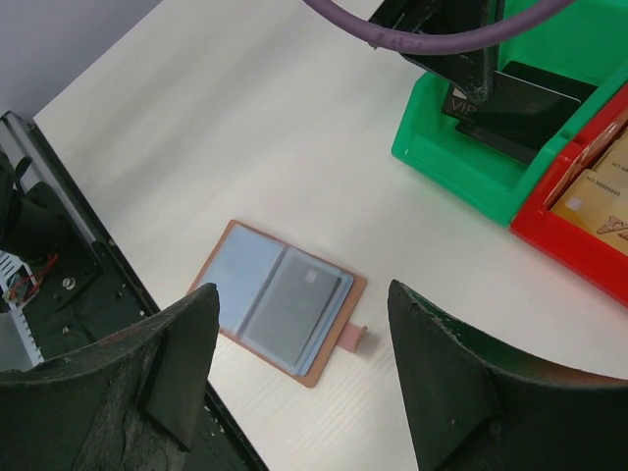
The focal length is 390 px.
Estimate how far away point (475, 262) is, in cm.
31.8
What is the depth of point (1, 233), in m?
0.39
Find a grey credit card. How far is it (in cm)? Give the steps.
Position in the image: (290, 308)
Endpoints: (265, 355), (316, 259)
Apparent size = sqrt((316 - 265)**2 + (355 - 259)**2) = 109 px
Actual size ~ 9.5 cm
Distance = focal length * actual size / apparent size = 390 * 9.5 / 109 = 34.0 cm
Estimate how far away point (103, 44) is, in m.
0.66
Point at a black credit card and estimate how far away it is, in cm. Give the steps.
Position in the image: (524, 112)
Endpoints: (500, 134), (520, 79)
Apparent size = sqrt((520 - 500)**2 + (134 - 79)**2) = 59 px
Actual size ~ 4.7 cm
Distance = focal length * actual size / apparent size = 390 * 4.7 / 59 = 31.1 cm
